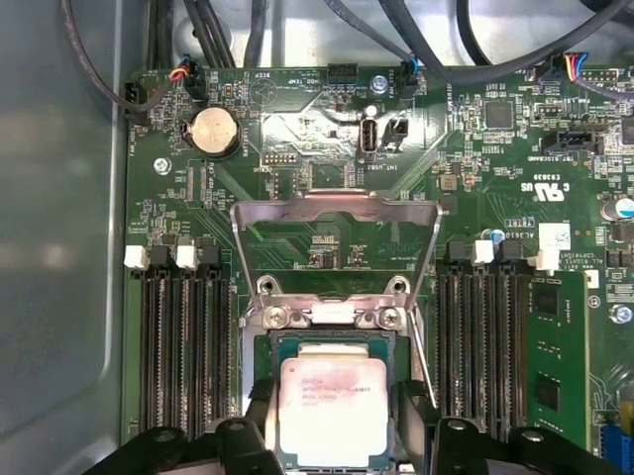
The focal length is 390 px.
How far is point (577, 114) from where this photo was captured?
168 millimetres

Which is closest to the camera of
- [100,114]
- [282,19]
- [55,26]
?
[55,26]

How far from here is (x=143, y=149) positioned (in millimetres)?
172

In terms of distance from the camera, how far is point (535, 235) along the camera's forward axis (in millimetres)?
166

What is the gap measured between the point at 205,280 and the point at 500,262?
121mm

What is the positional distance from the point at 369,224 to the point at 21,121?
0.12 meters

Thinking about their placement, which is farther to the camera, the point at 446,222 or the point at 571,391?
the point at 446,222

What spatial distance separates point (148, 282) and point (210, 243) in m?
0.03

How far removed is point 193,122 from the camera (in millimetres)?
166

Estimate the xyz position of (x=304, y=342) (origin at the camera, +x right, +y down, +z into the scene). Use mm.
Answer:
(-4, 41, 160)

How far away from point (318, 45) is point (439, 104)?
6.5 centimetres

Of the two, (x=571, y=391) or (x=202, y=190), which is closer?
(x=571, y=391)

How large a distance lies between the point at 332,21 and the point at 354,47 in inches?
0.66

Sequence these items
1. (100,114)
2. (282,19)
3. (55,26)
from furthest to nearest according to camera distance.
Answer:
(282,19)
(100,114)
(55,26)

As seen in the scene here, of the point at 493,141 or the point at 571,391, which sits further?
the point at 493,141

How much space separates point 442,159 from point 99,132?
141 mm

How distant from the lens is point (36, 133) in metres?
0.12

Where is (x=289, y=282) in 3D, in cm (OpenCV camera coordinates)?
(-1.1, 1.7, 16.7)

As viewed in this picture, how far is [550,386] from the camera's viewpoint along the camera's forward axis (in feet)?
0.47

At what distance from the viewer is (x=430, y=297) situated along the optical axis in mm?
165

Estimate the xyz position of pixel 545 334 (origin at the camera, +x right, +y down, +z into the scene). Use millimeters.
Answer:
(86, 35, 146)

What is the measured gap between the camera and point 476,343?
6.36 inches

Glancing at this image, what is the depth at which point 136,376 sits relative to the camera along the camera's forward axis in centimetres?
16.5
